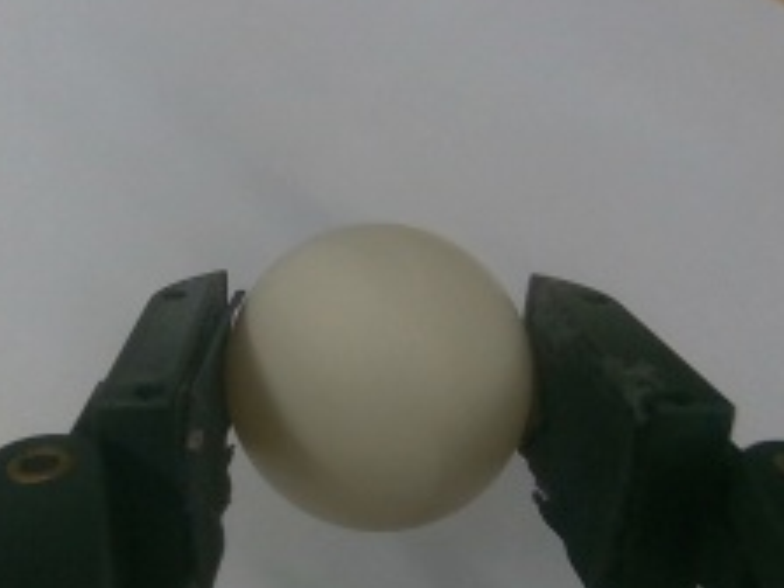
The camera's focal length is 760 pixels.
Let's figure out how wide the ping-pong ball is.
3.7 cm
